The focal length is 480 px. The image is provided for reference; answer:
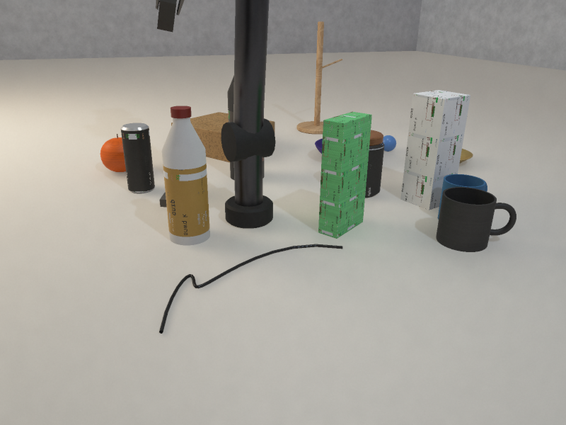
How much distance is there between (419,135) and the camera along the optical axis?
876 mm

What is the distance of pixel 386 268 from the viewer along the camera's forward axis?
0.693 metres

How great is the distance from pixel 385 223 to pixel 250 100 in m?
0.319

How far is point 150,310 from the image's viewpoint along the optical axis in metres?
0.591

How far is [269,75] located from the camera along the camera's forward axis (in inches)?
106.11

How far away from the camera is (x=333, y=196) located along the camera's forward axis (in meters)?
0.759

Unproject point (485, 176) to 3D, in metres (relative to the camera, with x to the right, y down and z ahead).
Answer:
(0.464, -0.083, 1.090)

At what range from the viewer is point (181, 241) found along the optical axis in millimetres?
753

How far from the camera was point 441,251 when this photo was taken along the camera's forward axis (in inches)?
29.30

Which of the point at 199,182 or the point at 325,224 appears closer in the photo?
the point at 199,182

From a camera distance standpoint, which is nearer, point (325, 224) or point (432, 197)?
point (325, 224)

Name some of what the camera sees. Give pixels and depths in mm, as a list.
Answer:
- block [166, 15]: 1024 mm
- ball [389, 143]: 1243 mm
- box [344, 172]: 744 mm

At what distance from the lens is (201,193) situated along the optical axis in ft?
2.412

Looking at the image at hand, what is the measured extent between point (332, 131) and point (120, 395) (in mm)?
462

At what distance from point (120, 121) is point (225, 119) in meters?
0.474

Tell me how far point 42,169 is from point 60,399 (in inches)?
30.62

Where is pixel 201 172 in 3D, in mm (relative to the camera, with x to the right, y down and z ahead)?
(-123, -61, 724)

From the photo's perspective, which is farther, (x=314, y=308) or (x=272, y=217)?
(x=272, y=217)
